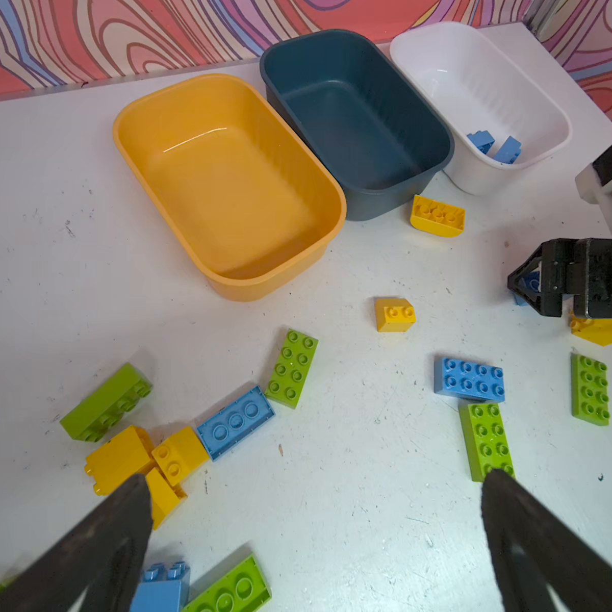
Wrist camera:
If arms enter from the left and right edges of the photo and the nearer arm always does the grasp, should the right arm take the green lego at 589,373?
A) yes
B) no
A
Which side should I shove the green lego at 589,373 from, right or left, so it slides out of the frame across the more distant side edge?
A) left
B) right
B
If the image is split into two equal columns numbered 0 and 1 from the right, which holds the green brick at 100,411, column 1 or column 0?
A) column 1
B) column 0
A
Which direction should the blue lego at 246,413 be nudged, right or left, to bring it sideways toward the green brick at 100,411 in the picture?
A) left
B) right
A
